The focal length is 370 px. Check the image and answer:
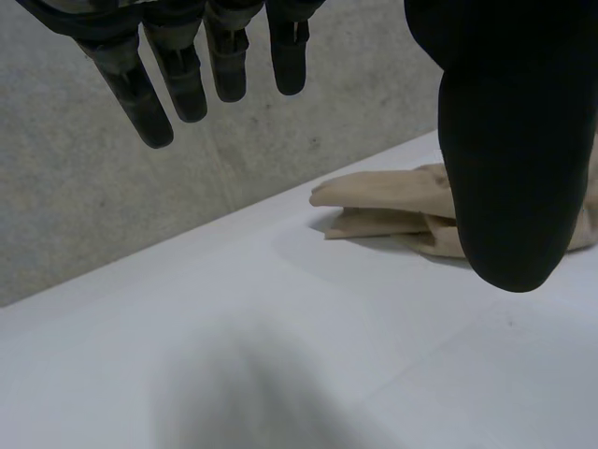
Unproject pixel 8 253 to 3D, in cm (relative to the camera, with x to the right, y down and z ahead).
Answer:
(-45.5, 4.1, 56.8)

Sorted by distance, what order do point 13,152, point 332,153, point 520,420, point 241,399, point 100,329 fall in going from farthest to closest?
point 332,153
point 13,152
point 100,329
point 241,399
point 520,420

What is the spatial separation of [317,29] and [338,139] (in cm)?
22.3

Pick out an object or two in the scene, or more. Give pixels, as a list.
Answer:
- shorts (383, 201)

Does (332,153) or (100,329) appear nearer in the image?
(100,329)

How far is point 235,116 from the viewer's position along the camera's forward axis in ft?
2.264

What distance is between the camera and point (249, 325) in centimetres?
40.3

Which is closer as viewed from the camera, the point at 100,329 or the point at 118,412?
the point at 118,412

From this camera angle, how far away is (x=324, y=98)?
768 mm

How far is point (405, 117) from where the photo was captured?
872 millimetres

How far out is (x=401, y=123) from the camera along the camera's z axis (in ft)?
2.860

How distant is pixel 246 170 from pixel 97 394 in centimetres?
46.5

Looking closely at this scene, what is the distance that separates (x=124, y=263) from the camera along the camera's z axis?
2.029 ft

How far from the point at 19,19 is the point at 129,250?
37.4 centimetres

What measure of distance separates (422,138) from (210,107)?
0.508 m

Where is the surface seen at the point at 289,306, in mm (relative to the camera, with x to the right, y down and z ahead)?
(-12, 89, 414)

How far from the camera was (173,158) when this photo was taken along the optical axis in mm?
653

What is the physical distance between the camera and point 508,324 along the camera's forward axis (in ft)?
1.039
